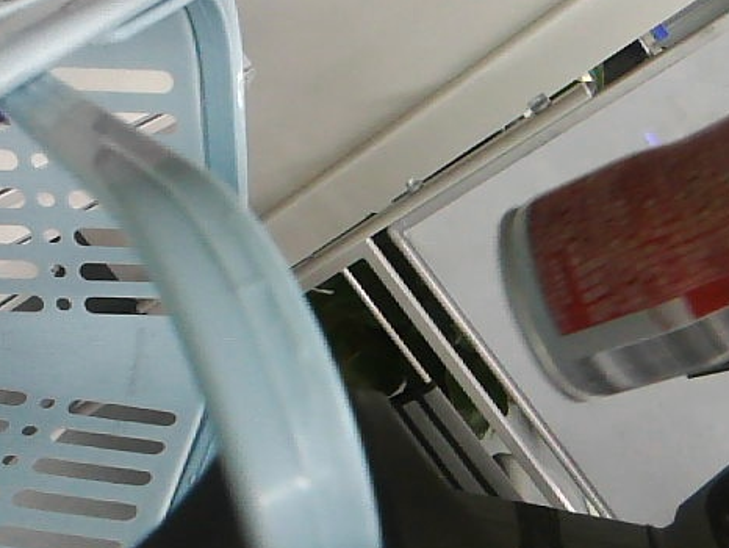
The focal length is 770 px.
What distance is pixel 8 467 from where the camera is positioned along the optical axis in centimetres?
30.2

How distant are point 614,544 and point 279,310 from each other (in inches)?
18.28

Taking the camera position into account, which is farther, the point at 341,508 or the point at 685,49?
the point at 685,49

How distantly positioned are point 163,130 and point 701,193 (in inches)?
7.96

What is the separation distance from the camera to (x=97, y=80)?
308 millimetres

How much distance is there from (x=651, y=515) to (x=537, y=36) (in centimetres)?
71.0

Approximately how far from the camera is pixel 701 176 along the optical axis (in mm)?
174

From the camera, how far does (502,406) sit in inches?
43.21

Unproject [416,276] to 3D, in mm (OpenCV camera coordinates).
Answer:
(73, 3, 1069)

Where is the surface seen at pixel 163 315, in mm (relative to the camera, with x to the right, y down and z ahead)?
(-96, 20, 363)

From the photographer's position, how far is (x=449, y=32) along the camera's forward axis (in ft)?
3.965

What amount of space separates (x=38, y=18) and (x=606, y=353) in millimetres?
145

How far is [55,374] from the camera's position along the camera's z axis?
1.107ft

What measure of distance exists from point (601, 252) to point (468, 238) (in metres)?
0.860

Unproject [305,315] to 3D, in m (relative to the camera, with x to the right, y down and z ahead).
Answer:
(-0.006, 0.005, 0.083)

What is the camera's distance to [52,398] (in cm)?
33.0

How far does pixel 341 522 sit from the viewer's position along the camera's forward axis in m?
0.074

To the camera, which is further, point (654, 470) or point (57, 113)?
point (654, 470)

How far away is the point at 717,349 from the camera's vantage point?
0.611 feet

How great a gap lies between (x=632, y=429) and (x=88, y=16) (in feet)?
3.378

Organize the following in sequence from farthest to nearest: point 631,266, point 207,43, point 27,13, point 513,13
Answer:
point 513,13 > point 207,43 > point 631,266 > point 27,13

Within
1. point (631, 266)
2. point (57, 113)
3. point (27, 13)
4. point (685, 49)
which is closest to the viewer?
point (57, 113)

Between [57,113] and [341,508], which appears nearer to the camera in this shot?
[341,508]
